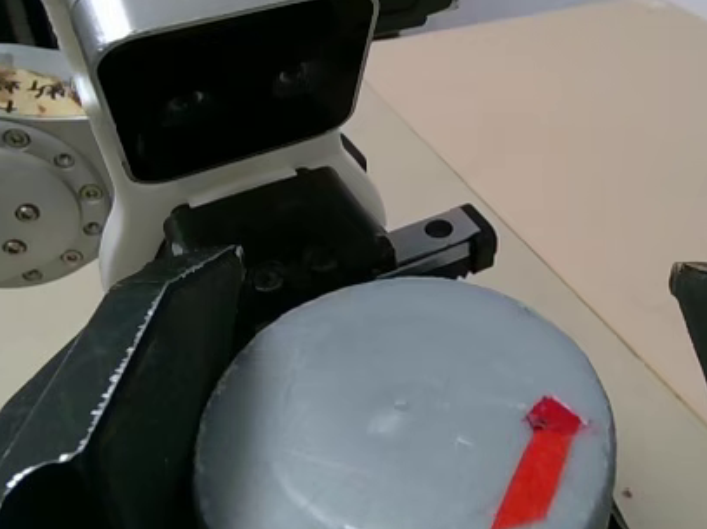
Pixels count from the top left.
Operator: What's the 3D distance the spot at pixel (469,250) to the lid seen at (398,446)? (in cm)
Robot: 7 centimeters
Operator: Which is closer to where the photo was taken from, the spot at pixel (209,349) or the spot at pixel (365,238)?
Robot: the spot at pixel (209,349)
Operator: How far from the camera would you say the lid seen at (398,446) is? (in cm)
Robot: 8 centimeters
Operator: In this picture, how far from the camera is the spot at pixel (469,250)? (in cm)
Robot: 14 centimeters
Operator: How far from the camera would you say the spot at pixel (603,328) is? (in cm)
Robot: 35 centimeters
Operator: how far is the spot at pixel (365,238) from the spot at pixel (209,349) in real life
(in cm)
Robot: 4 centimeters
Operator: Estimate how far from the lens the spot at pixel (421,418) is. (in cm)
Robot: 8 centimeters
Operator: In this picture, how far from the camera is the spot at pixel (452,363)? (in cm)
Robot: 8 centimeters
